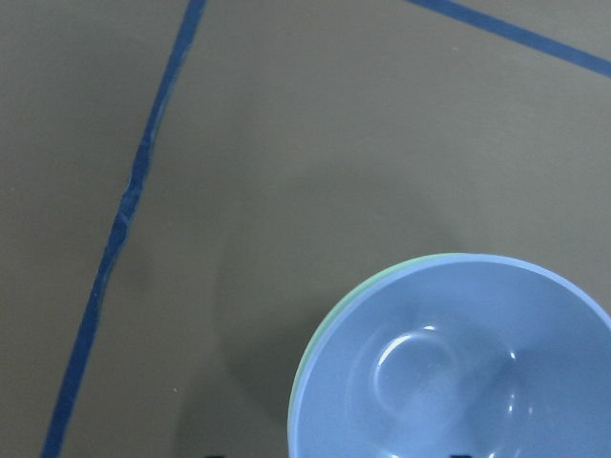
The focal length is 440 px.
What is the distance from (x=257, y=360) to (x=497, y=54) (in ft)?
0.78

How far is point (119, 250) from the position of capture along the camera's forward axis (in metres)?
0.25

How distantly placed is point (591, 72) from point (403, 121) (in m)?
0.13

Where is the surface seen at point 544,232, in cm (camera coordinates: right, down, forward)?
(14.8, 0.1, 27.3)

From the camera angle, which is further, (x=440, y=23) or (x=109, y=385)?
(x=440, y=23)

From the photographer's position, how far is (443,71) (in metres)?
0.27

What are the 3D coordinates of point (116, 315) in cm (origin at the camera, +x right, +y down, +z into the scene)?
(-10.7, 4.8, 25.0)

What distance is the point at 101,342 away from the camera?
249 mm

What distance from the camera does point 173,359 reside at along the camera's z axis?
25.3 centimetres

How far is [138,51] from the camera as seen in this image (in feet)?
0.84

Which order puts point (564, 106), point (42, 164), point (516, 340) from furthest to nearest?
point (564, 106), point (42, 164), point (516, 340)

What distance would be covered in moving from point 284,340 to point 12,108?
0.20 metres

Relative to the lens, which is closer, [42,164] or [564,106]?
[42,164]

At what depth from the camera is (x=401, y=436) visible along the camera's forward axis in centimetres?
24.0

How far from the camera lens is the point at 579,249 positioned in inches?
10.82

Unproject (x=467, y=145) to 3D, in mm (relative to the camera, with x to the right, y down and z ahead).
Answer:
(99, -52, 271)

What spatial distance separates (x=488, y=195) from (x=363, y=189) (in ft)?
0.26

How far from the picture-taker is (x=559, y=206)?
0.28 metres

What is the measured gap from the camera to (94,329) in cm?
24.9

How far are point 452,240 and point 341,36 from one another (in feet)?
0.46

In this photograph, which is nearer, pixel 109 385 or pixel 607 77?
pixel 109 385

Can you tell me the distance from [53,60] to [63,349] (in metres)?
0.17

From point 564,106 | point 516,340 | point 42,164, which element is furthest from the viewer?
point 564,106
